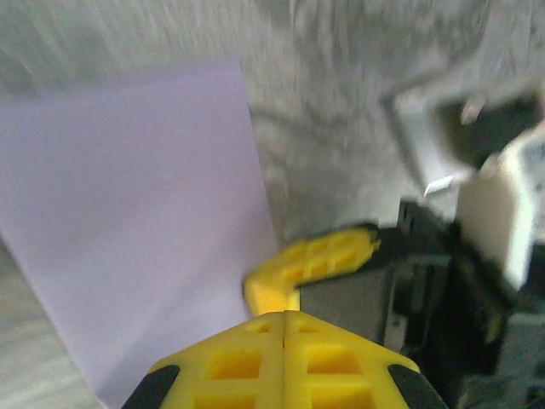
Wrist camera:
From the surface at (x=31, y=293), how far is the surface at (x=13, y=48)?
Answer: 7.3 cm.
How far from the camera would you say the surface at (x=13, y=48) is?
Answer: 9.3 cm.
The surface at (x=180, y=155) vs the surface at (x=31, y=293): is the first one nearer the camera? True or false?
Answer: False.
